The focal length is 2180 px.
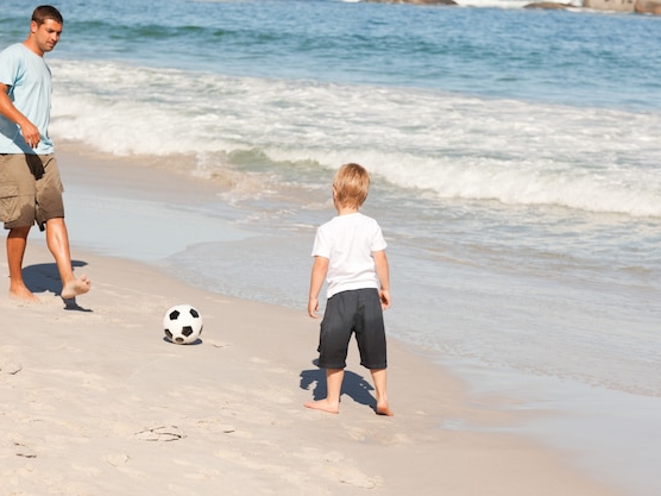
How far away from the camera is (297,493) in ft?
27.2

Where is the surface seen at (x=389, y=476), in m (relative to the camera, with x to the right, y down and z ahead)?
(0.24, 0.94, 8.98)

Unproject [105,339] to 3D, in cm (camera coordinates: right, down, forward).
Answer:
(-123, 50, 1185)

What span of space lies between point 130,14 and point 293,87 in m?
38.4

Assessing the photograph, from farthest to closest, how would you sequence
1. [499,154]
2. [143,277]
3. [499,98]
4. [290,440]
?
[499,98], [499,154], [143,277], [290,440]

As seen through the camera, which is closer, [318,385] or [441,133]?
[318,385]

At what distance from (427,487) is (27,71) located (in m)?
5.19

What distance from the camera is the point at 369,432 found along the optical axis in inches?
404

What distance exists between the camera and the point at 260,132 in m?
31.4

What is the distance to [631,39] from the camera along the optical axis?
2832 inches

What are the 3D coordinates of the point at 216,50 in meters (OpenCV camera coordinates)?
(-2.99, -5.19, 57.25)

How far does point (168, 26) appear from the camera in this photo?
226 feet

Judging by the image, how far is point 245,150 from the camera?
95.5 feet

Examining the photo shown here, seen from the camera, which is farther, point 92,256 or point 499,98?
point 499,98

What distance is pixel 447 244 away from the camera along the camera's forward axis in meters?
19.5

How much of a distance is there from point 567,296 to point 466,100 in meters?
22.9

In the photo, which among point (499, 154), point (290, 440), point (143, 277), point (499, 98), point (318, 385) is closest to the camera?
point (290, 440)

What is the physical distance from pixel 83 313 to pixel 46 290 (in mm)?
1483

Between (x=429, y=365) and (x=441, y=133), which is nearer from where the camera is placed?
(x=429, y=365)

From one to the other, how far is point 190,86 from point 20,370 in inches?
1220

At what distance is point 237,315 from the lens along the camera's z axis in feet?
45.9

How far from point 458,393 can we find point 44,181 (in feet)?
10.7

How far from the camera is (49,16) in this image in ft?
42.7
